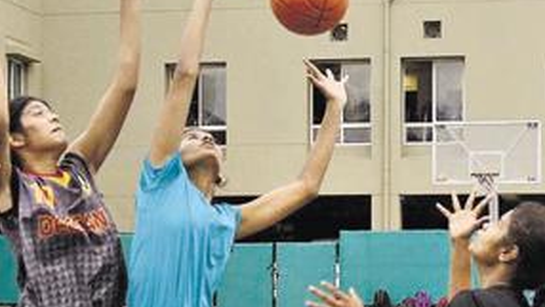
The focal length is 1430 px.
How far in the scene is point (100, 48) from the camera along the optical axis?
34.6 meters

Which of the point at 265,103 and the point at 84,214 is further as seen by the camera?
the point at 265,103

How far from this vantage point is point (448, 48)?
33.7 metres

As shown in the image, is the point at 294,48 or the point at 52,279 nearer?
the point at 52,279

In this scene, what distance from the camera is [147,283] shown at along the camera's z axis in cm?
537

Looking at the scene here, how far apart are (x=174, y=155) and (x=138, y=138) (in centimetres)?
2930

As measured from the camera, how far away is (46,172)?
5.54 meters

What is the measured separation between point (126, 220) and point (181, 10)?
5.23 meters

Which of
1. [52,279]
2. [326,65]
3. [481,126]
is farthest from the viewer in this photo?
[326,65]

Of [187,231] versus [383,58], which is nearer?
[187,231]

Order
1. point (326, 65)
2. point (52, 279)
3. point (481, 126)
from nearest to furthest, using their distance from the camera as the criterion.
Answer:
point (52, 279) → point (481, 126) → point (326, 65)

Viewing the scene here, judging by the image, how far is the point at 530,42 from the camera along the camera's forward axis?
33.4 meters

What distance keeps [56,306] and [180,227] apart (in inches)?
21.8

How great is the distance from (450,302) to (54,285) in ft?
4.93

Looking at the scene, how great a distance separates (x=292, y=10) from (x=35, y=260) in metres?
2.67

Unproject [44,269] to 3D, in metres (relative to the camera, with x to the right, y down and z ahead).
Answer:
(-0.85, 0.44, 5.32)

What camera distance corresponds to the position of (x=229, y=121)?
3425cm

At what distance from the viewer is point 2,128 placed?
17.4ft

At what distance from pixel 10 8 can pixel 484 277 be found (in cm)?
2910

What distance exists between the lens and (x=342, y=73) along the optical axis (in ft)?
113

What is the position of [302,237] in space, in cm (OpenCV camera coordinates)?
(73, 208, 3561)

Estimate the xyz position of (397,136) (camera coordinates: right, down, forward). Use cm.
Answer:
(290, -39, 3366)

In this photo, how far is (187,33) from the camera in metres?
5.61
